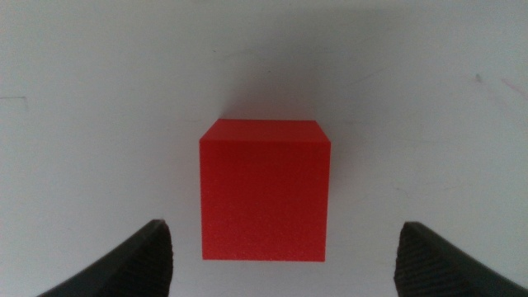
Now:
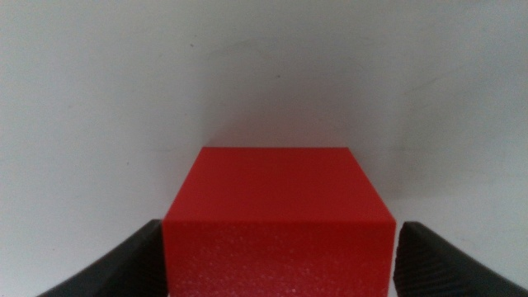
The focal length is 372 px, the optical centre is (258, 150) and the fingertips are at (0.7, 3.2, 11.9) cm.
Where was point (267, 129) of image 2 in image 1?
[262, 107]
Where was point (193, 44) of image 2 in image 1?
[215, 50]
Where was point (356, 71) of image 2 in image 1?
[319, 69]
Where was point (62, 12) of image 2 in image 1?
[131, 31]
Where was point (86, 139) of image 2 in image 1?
[141, 113]
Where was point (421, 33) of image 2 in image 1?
[360, 45]
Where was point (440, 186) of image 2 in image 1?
[379, 149]
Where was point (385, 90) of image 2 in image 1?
[338, 82]
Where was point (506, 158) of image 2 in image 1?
[423, 129]
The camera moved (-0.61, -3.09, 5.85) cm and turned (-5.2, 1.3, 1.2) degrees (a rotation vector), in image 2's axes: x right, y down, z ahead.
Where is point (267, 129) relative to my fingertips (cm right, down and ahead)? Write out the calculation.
Match in image 1: (262, 107)
Lens distortion: small
Without the rotation = (262, 107) rotated by (5.2, -1.3, -1.2) degrees = (252, 72)
Disparity in y = 72 - 129 = -57 px
Pixels from centre = 72 - 150 = -78 px
Depth = (focal length * move down - pixels from centre * move ahead) / disparity = (372 * (-3.09) - (-78) * 5.85) / (-57) = (-1149.48 - (-456.3)) / (-57) = -693.18 / (-57) = 12.2 cm
Right of the camera = (x - centre x) * depth / focal length = (267 - 258) * 12.2 / 372 = 0.3 cm
Down from the camera = (y - centre y) * depth / focal length = (129 - 150) * 12.2 / 372 = -0.7 cm
Offset = (right, down, depth) - fingertips = (0.3, -0.7, 12.2) - (0.7, 3.2, 11.9) = (-0.4, -3.9, 0.3) cm
Between the fingers? no
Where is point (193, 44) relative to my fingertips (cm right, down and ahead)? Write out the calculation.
Match in image 1: (215, 50)
Lens distortion: small
Without the rotation = (215, 50) rotated by (5.2, -1.3, -1.2) degrees = (203, 13)
Disparity in y = 13 - 44 = -31 px
Pixels from centre = 13 - 150 = -137 px
Depth = (focal length * move down - pixels from centre * move ahead) / disparity = (372 * (-3.09) - (-137) * 5.85) / (-31) = (-1149.48 - (-801.45)) / (-31) = -348.03 / (-31) = 11.2 cm
Right of the camera = (x - centre x) * depth / focal length = (193 - 258) * 11.2 / 372 = -2.0 cm
Down from the camera = (y - centre y) * depth / focal length = (44 - 150) * 11.2 / 372 = -3.2 cm
Offset = (right, down, depth) - fingertips = (-2.0, -3.2, 11.2) - (0.7, 3.2, 11.9) = (-2.7, -6.4, -0.7) cm
Between the fingers? no
